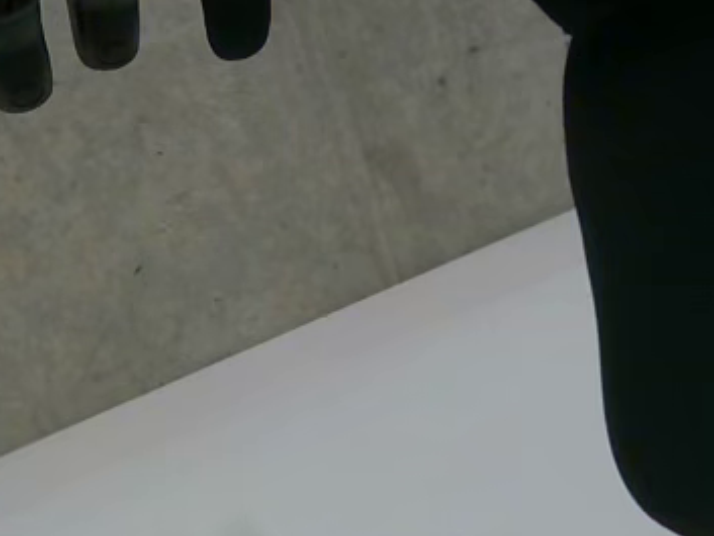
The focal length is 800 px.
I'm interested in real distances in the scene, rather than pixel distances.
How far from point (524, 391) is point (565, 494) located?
110 mm

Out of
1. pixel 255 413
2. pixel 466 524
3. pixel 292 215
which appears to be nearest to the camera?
pixel 466 524

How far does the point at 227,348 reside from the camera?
2.231 feet

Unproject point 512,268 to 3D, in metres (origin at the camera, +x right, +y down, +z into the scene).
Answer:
(0.122, 0.002, 0.655)

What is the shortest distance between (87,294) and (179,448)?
0.632ft

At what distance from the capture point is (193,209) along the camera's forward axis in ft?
2.171

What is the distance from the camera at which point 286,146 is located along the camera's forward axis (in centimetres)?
68.5

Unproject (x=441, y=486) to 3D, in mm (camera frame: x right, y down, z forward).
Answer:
(39, 100, 361)

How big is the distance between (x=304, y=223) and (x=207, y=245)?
8.7 centimetres

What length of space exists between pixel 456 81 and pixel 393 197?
0.114 meters

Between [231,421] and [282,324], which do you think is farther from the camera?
[282,324]

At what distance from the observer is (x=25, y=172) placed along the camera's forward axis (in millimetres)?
614

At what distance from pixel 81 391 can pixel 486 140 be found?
16.54 inches

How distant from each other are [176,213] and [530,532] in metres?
0.438

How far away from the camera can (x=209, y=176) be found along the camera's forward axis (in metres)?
0.664

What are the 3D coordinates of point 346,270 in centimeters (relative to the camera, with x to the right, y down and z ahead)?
(-1.0, 0.3, 71.3)

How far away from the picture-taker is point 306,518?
14.50 inches

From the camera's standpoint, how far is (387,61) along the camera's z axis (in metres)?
0.709

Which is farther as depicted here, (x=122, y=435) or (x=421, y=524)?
(x=122, y=435)

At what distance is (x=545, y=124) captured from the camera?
0.766 m

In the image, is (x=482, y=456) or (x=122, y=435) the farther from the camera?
(x=122, y=435)

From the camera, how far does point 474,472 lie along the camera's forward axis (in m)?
0.364

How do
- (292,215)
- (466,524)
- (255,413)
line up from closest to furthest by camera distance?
(466,524), (255,413), (292,215)
